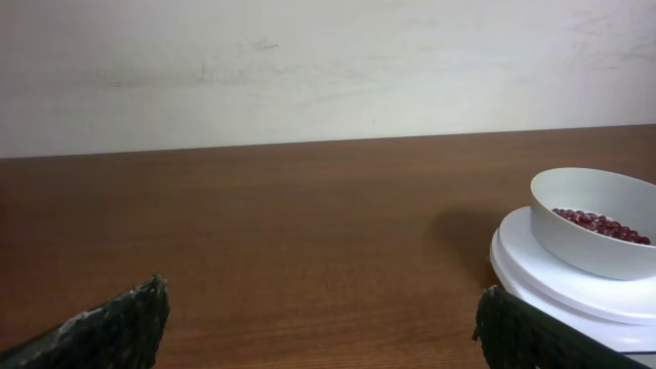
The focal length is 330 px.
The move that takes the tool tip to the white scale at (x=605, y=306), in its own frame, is 21.1 centimeters to the right, 12.1 centimeters down and 11.3 centimeters forward.
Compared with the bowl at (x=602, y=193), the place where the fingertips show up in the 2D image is lower.
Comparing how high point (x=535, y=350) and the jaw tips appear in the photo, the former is lower.
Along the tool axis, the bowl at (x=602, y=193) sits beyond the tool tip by 21.9 centimeters.
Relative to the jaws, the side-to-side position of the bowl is 27.1 centimeters to the right.
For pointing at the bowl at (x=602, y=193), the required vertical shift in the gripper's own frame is down.
